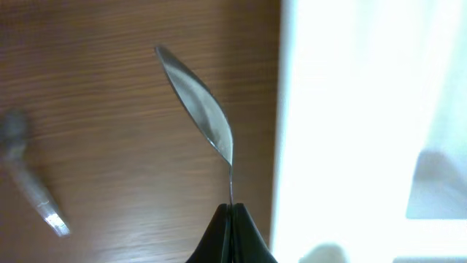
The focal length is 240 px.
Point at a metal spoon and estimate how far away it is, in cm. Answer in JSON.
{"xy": [34, 191], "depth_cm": 22.5}
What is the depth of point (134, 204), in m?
0.231
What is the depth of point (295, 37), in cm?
19.1
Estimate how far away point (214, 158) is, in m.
0.219
